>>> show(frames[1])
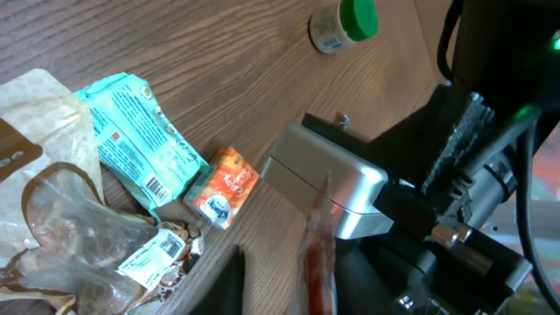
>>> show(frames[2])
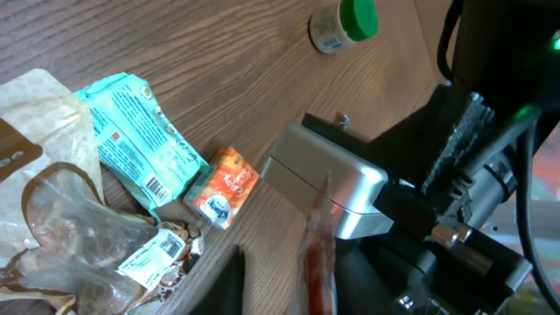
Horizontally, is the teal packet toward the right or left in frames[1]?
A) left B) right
A
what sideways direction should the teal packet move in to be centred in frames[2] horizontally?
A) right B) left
A
